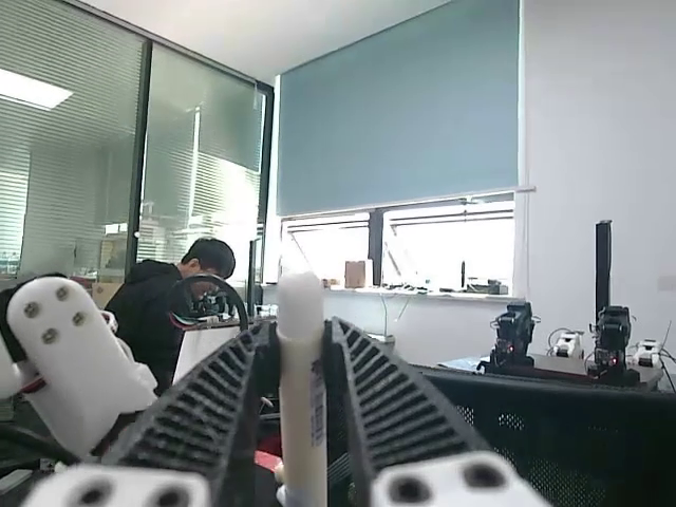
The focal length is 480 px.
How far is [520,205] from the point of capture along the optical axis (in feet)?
6.887

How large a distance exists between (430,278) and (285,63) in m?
1.711

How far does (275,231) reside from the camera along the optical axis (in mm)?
3228

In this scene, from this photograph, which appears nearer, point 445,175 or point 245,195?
point 445,175

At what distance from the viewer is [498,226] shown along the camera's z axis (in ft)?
7.365

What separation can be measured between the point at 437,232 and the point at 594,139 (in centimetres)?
81.7

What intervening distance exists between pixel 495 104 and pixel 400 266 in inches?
37.02

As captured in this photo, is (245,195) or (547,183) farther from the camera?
(245,195)

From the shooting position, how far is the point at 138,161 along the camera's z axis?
2.782 m

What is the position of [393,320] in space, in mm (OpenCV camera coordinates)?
(330, 392, 2562)

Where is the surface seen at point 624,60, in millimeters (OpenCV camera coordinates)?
(1148, -732, 1880)

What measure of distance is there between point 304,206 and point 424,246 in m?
0.857

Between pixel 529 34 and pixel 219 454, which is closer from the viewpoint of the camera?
pixel 219 454

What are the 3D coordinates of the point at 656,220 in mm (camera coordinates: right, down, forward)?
(1183, -99, 1750)

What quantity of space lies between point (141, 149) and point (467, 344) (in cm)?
209.7

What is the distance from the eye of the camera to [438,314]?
237.9 centimetres

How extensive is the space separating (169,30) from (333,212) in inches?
57.15

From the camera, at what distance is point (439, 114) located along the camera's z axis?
7.872 ft

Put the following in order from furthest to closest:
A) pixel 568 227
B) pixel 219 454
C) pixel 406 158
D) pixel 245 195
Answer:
pixel 245 195
pixel 406 158
pixel 568 227
pixel 219 454

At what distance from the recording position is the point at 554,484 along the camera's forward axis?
18.62 inches

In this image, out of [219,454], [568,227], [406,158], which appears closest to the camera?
[219,454]

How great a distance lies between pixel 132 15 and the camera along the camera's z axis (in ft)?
8.914

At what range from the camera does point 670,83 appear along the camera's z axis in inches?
69.47
